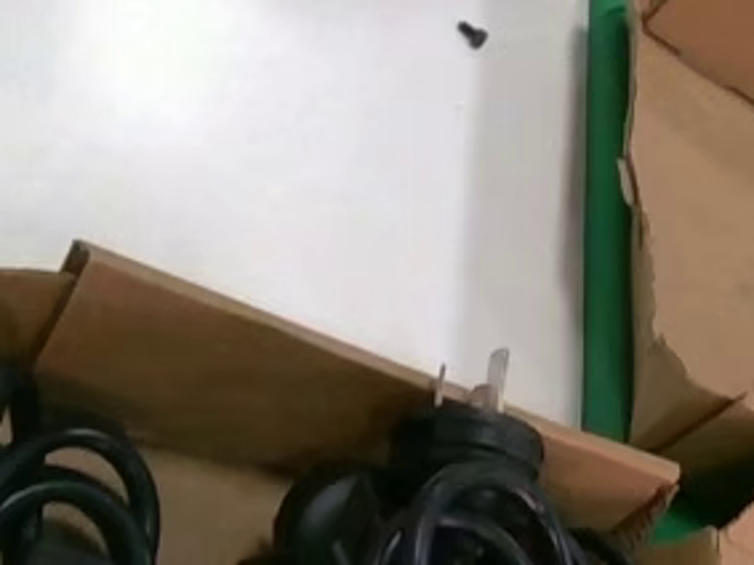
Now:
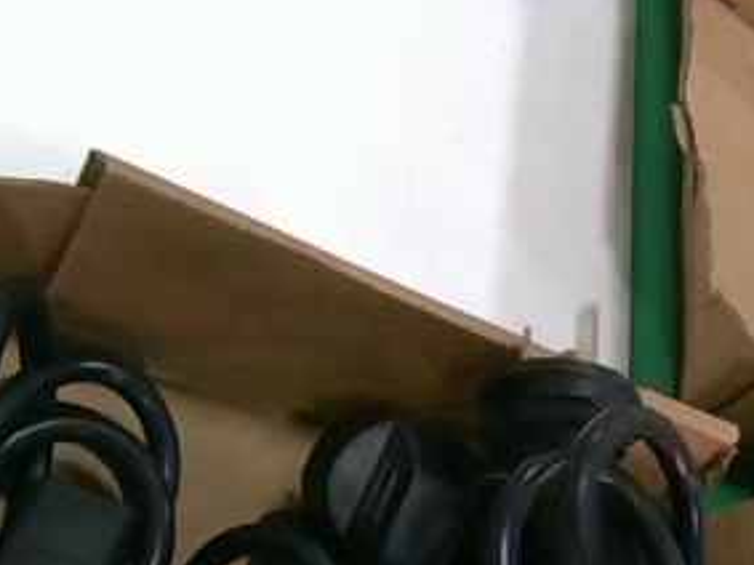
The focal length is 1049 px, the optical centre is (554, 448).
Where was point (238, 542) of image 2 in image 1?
out of view
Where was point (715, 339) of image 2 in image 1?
[659, 382]
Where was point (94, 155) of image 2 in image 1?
[77, 245]
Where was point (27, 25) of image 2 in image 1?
[10, 108]
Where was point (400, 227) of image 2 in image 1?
[363, 283]
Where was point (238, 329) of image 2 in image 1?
[211, 393]
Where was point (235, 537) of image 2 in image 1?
out of view
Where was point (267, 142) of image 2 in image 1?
[236, 208]
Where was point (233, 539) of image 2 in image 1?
out of view
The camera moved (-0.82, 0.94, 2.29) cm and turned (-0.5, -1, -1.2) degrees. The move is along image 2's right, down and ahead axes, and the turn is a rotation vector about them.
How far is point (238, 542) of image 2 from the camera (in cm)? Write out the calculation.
Match in image 1: out of view, so can't triangulate
Depth by eye ≈ 22.2 cm
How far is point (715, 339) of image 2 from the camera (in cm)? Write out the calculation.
Match in image 1: (659, 382)
Lens distortion: small
Without the rotation = (659, 382) rotated by (0.5, 1, 1.2) degrees = (679, 375)
Parallax in x = 679 − 715 = -36 px
Pixels from centre = 679 − 554 = 125 px
Depth = (focal length × move right − pixels from centre × move ahead) / parallax = (1049 × (-0.82) − 125 × 2.29) / (-36) = (-860.18 − 286.25) / (-36) = -1146.43 / (-36) = 31.8 cm
